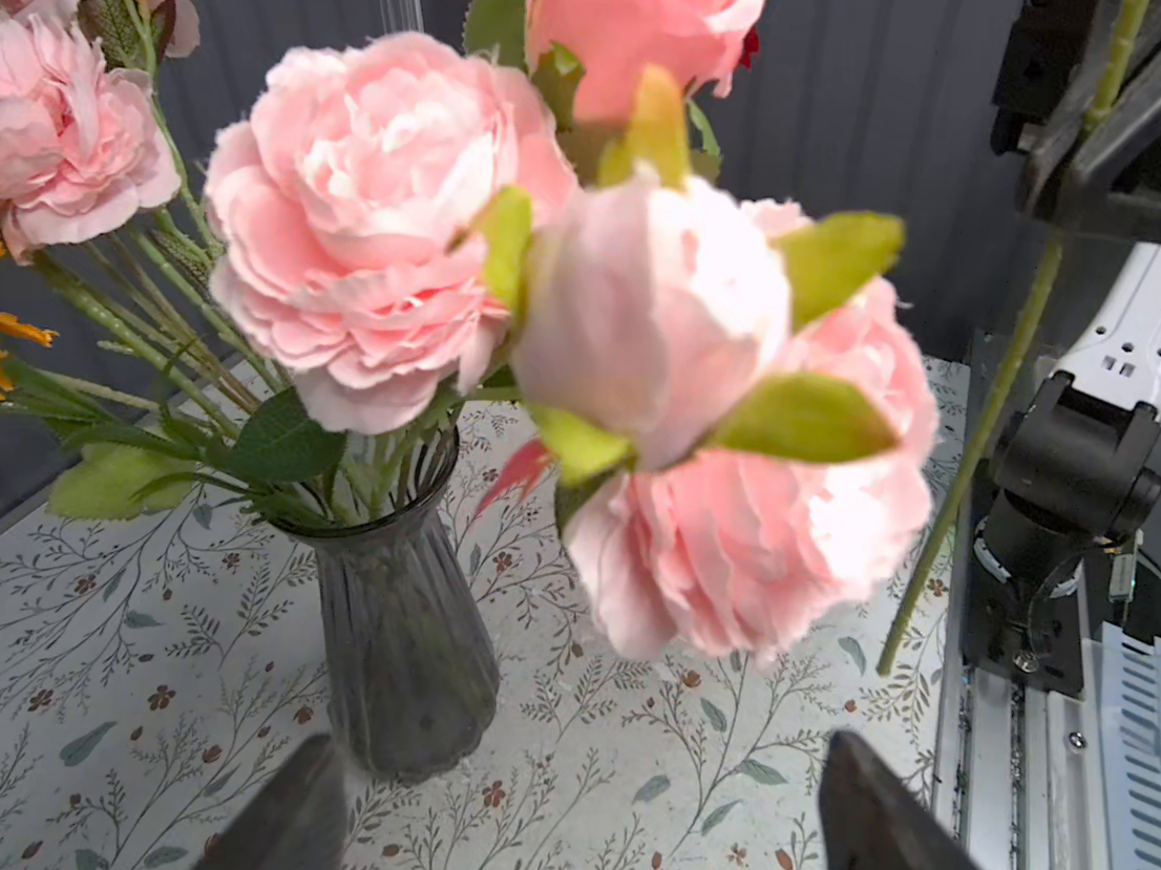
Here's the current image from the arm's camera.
Input: I want the one farther from the camera, the smoky ribbed vase or the rose at (384, 138). Tell me briefly.
Output: The smoky ribbed vase, by depth.
Input: Quick check: width of the rose at (384, 138)? Tell me briefly.
Output: About 5.2 centimetres.
